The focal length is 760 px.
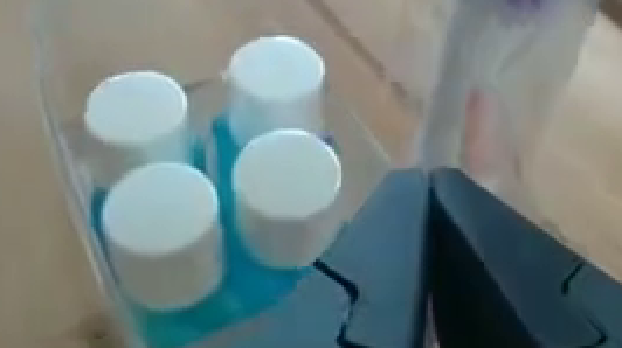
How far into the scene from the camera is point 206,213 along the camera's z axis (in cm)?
15.2

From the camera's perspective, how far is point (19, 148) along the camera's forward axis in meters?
0.285

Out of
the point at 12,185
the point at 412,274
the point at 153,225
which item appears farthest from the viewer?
the point at 12,185

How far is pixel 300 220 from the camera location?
0.155m

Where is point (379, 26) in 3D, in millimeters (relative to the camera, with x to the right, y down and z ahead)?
(31, -65, 332)

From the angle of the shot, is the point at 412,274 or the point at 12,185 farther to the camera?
the point at 12,185

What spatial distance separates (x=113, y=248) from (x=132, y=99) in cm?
3.6

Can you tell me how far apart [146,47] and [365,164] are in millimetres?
108

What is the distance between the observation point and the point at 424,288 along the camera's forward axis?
0.074 meters

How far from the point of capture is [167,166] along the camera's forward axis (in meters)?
0.158

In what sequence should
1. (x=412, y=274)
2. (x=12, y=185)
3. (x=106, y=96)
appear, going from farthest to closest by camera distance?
(x=12, y=185), (x=106, y=96), (x=412, y=274)

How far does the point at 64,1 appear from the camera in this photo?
0.336 m

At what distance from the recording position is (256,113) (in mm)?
172

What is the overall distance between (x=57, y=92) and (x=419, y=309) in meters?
0.262

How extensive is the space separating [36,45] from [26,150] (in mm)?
57

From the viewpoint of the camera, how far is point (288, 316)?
0.221 ft

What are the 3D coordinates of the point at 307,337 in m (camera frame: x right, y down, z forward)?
(0.000, 0.013, 0.063)

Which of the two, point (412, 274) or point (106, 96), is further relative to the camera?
point (106, 96)

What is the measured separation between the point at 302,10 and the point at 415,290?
0.919ft

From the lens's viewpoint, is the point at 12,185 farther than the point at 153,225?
Yes

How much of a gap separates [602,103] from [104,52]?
20.6 centimetres

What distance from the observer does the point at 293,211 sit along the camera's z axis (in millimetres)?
154

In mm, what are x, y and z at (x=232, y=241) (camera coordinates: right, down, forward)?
(-16, 13, 161)
